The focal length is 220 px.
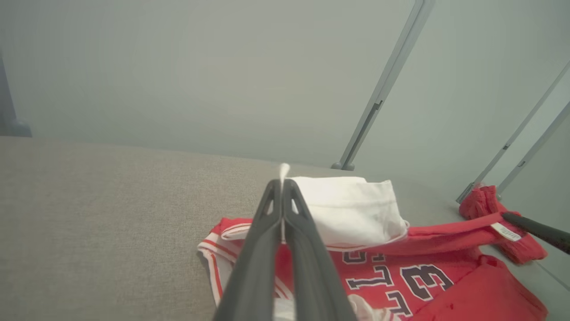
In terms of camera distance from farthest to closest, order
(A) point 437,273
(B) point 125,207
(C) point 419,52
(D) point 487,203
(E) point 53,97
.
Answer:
(C) point 419,52 → (E) point 53,97 → (D) point 487,203 → (A) point 437,273 → (B) point 125,207

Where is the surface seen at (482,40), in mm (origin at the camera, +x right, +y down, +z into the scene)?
(706, -470, 742)

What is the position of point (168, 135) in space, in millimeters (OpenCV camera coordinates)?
(-335, -102, 620)

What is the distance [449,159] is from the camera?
107.6cm

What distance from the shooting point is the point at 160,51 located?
503 millimetres

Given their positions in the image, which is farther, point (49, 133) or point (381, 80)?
point (381, 80)

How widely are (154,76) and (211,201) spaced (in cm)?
44.4

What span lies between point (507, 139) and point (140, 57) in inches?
65.93

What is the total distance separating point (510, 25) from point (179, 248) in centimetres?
122.1

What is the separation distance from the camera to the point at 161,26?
478 millimetres

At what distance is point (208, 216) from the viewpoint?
24.3 centimetres

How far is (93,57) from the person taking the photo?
1.542ft

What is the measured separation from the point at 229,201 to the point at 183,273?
0.350 ft

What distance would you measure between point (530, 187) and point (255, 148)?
137.5 cm

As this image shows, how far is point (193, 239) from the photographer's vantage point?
0.211 meters

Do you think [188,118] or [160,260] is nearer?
[160,260]

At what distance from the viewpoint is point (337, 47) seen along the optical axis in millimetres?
619

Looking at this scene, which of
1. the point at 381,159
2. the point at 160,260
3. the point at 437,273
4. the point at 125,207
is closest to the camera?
the point at 160,260

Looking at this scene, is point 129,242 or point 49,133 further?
point 49,133

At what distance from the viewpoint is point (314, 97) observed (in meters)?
0.685

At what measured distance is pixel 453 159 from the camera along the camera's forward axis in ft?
3.567

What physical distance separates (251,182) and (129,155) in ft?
0.581

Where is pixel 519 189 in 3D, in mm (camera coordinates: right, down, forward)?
(1217, 93, 1078)
